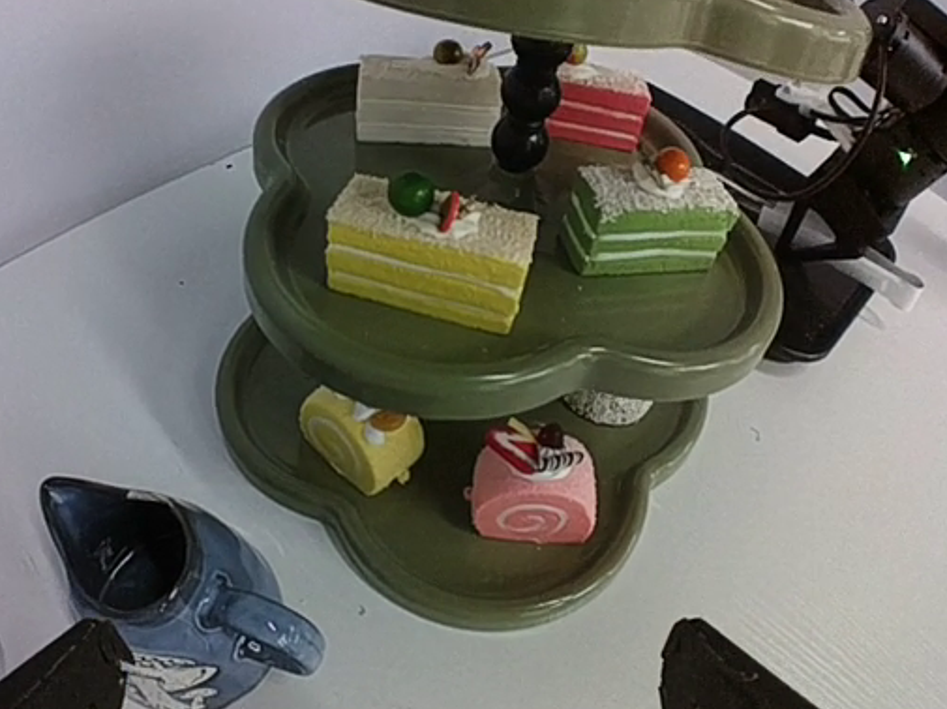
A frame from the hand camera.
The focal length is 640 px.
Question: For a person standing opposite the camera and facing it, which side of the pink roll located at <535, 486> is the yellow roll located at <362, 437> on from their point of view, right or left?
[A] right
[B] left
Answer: A

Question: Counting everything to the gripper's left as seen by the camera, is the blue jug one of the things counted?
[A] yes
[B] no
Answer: A

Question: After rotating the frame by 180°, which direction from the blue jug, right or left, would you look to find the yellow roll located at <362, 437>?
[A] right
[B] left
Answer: B

